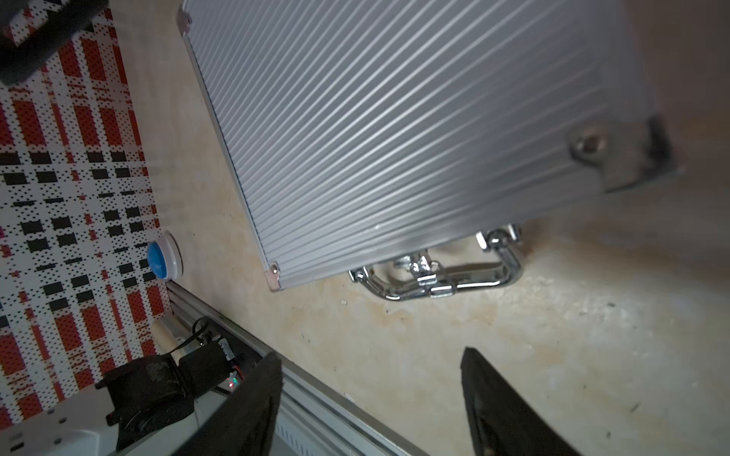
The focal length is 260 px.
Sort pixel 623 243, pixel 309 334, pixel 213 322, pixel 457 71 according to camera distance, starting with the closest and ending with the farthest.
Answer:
pixel 457 71 < pixel 623 243 < pixel 309 334 < pixel 213 322

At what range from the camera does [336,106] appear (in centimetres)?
12.2

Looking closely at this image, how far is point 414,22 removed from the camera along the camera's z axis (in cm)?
9.4

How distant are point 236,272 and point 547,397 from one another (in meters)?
0.348

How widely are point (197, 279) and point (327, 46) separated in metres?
0.474

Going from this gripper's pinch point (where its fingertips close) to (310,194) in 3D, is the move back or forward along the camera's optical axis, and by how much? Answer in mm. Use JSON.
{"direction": "forward", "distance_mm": 48}

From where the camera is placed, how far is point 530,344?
143 mm

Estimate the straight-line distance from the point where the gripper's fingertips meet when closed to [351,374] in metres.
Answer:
0.167

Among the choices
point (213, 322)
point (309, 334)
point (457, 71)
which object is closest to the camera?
point (457, 71)

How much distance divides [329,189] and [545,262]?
0.117 m

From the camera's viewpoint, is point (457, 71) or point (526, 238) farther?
point (526, 238)

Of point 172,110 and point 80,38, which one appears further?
point 80,38

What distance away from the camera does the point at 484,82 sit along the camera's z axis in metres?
0.085

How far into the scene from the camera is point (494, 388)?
0.077m

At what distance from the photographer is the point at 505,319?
0.488 ft

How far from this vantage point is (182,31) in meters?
0.192

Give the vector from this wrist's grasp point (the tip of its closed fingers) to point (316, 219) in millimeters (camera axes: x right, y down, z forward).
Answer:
(-27, -54, 49)

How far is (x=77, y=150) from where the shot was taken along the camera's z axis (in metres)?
0.486

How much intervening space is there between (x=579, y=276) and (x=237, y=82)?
0.723 ft

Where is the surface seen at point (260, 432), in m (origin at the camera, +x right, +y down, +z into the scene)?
(-0.033, 0.062, 0.082)

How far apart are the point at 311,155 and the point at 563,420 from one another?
193 millimetres

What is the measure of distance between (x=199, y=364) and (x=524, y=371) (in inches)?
16.23

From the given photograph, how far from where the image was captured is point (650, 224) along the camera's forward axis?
107 mm

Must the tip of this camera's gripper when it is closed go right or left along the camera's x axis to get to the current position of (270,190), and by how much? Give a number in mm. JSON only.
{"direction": "left", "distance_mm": 60}

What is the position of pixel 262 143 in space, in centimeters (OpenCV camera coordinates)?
(-6.3, -4.9, 16.0)

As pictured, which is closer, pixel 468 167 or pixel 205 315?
pixel 468 167

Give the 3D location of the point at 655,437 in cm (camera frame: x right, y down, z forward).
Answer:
(13.6, 9.2, 11.9)
